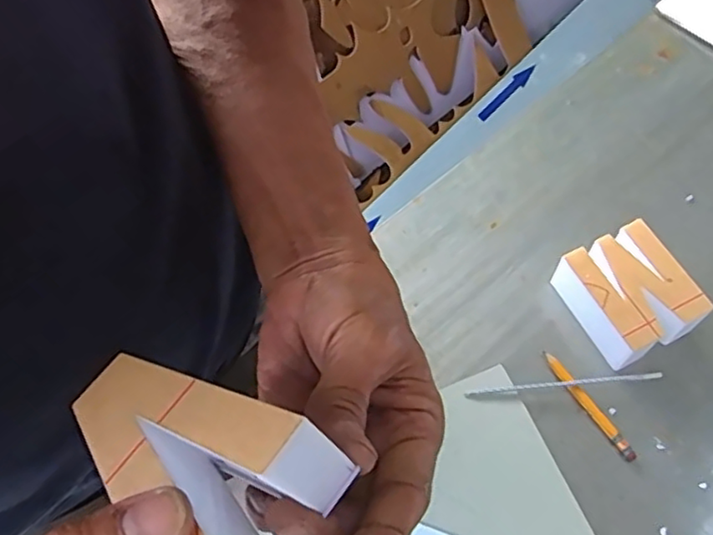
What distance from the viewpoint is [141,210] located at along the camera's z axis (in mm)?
275

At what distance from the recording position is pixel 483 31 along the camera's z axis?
1504 millimetres

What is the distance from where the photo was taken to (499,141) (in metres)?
0.548

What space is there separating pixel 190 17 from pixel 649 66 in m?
0.445

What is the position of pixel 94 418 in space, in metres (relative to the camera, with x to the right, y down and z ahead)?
(-0.086, 0.050, 0.215)

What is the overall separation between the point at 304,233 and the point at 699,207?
1.220ft

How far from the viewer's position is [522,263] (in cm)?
49.0

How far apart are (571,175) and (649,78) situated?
5.66 inches

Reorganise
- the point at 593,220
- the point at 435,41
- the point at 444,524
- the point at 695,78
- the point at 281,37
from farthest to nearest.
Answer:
1. the point at 435,41
2. the point at 695,78
3. the point at 593,220
4. the point at 444,524
5. the point at 281,37

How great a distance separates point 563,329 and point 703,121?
248 mm

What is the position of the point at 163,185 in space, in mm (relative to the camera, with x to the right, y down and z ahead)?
(-84, -36, 284)

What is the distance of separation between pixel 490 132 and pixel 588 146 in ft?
3.253

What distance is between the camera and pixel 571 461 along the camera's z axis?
41.8 centimetres

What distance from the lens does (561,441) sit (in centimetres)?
42.5

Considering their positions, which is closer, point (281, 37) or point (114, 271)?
point (114, 271)

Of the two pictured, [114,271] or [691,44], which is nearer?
[114,271]

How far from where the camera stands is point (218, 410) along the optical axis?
0.651 feet

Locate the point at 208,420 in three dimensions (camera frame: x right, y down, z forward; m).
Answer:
(-0.045, 0.047, 0.198)

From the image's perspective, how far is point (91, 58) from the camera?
239mm

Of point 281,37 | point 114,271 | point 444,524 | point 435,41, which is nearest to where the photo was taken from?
point 114,271

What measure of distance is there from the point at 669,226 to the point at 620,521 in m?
0.238

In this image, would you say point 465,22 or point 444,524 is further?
point 465,22

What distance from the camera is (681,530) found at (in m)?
0.397
